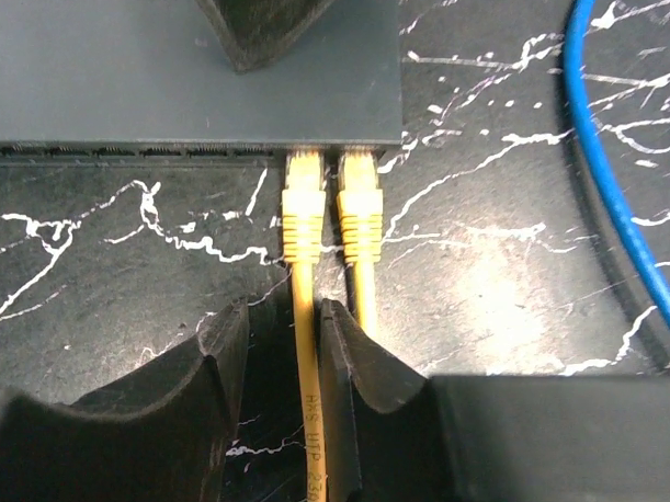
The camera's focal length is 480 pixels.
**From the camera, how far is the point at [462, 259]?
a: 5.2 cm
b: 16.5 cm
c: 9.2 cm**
b

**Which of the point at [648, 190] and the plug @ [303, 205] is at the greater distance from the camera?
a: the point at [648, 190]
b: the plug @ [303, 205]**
a

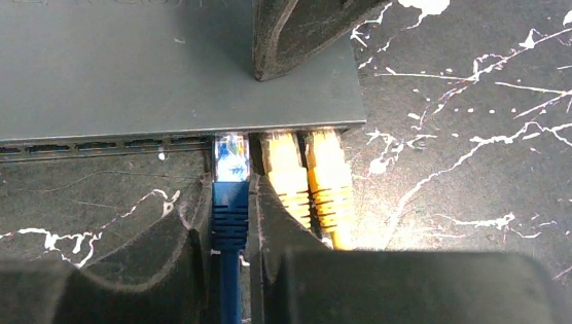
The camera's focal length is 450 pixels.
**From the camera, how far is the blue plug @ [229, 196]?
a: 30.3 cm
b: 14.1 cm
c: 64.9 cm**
b

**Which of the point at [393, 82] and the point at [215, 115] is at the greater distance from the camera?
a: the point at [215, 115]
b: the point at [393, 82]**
b

